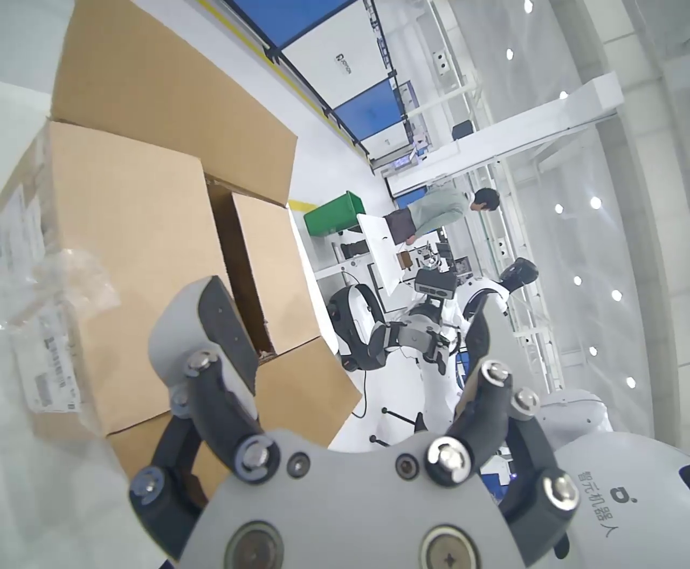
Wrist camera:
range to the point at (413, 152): 211.0 in
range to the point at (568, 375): 224.2 in
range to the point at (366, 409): 91.5 in
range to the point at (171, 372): 3.0 in
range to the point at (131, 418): 6.7 in
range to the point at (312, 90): 119.4 in
